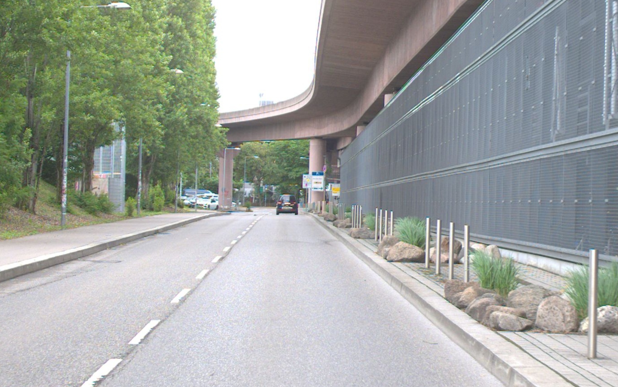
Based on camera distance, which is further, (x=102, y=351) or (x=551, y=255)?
(x=551, y=255)

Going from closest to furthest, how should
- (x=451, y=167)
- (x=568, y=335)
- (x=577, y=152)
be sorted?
1. (x=568, y=335)
2. (x=577, y=152)
3. (x=451, y=167)

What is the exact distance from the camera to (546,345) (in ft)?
46.6

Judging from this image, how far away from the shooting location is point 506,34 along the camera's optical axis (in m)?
36.1

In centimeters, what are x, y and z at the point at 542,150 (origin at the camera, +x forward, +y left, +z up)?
(3022, -456, 84)

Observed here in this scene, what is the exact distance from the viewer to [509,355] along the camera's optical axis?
43.8ft

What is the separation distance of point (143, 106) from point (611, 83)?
5023cm

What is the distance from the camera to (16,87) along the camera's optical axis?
52.9 m

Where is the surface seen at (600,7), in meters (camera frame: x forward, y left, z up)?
(24.51, -4.60, 2.92)

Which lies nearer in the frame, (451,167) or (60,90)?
(451,167)

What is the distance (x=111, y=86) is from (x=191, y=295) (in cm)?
4115

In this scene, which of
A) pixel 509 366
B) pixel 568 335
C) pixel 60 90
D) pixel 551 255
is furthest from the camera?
pixel 60 90

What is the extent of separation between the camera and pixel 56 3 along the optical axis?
168 feet

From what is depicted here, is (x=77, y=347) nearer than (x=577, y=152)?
Yes

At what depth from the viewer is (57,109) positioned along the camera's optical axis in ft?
201

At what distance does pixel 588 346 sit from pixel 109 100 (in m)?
49.1

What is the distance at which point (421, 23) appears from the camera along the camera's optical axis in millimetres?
74018

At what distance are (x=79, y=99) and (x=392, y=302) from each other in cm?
4081

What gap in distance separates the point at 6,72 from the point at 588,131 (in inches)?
1208

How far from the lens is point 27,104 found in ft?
203

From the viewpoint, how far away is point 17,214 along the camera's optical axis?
54800mm

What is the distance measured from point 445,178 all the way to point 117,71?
25.7m

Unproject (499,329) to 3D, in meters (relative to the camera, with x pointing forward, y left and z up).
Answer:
(16.00, -1.97, -1.40)
